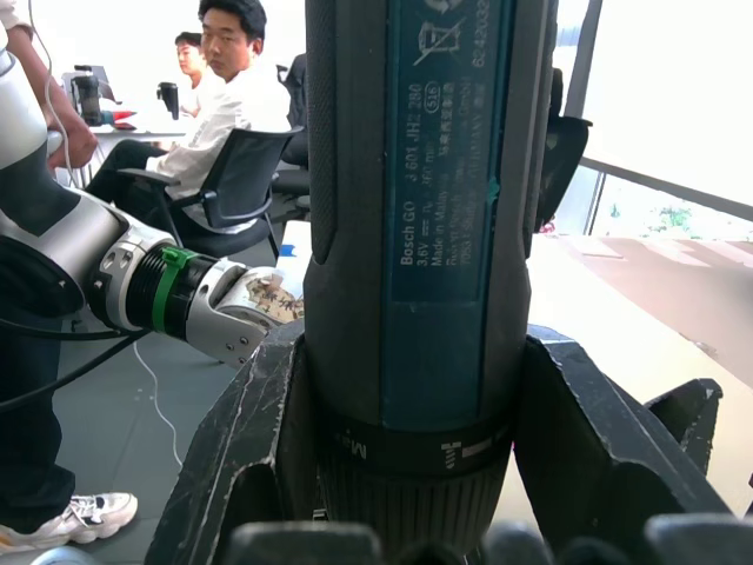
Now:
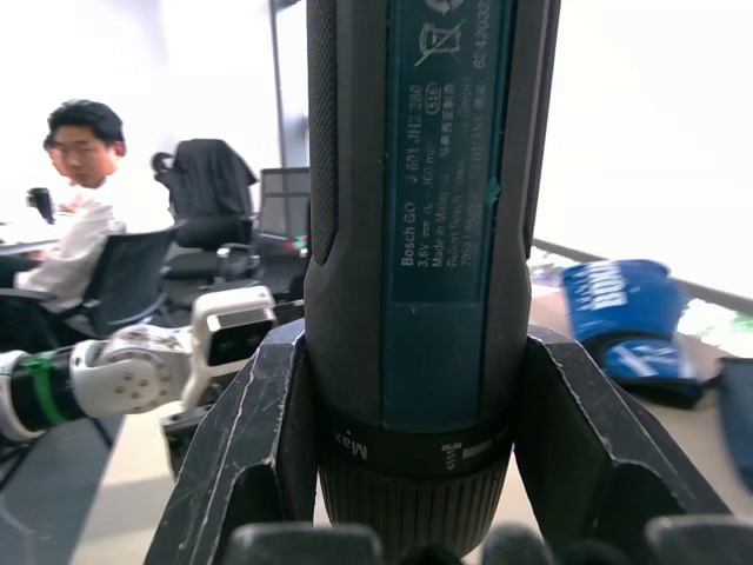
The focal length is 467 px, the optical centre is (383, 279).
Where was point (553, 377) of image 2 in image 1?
on the gripper
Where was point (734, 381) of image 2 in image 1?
out of view
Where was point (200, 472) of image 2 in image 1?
on the gripper
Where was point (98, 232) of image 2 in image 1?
[224, 127]
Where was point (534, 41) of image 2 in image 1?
on the gripper
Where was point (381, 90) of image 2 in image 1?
on the gripper
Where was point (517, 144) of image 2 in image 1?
on the gripper
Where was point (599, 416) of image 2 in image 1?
on the gripper
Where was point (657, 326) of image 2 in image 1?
out of view
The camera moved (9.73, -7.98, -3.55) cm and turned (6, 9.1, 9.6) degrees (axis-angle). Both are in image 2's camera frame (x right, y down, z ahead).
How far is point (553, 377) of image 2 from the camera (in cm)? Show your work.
Same point in image 1: it moves with the camera, so can't triangulate
Depth ≈ 7.0 cm
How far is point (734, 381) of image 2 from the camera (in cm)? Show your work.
Same point in image 1: out of view, so can't triangulate
Depth ≈ 50.3 cm
